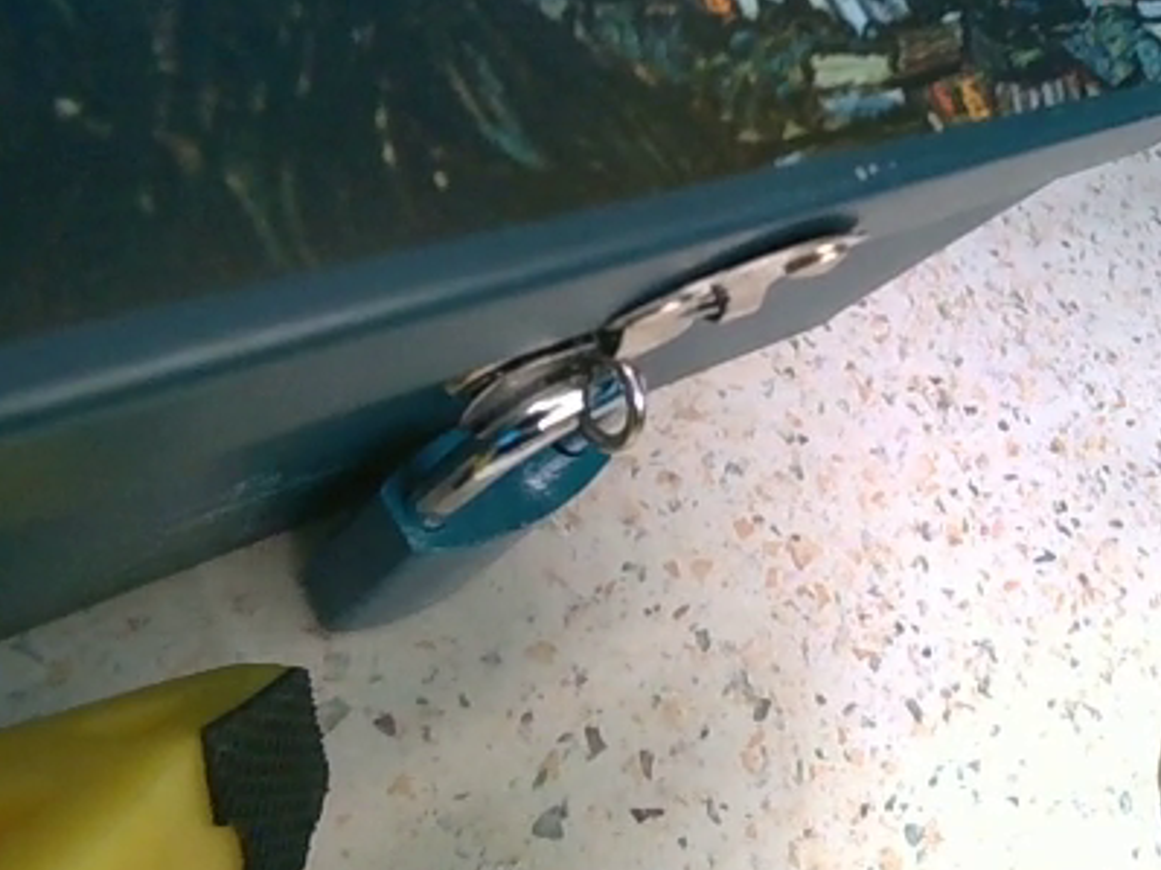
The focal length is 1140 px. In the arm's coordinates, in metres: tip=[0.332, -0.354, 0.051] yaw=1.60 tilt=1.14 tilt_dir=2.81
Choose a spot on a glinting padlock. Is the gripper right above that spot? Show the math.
Glinting padlock: pixel (464, 496)
Where the gripper would land: (520, 786)
Error right in the picture ≈ -0.025 m
Error up in the picture ≈ 0.016 m
Picture right, in the arm's axes = (cos(yaw), sin(yaw)) = (cos(1.60), sin(1.60)) = (-0.029, 1.000)
Picture up, in the arm's axes = (-sin(yaw), cos(yaw)) = (-1.000, -0.029)
Move = error right × picture right + error up × picture up = -0.025 × (-0.029, 1.000) + 0.016 × (-1.000, -0.029) = (-0.015, -0.025) m
Goal = tip + move = (0.332, -0.354) + (-0.015, -0.025) = (0.317, -0.379) m
Distance to move = √((-0.015)² + (-0.025)²) = 0.029 m
Lined up (within 0.02 m)? 0.029 ≥ 0.02, so no
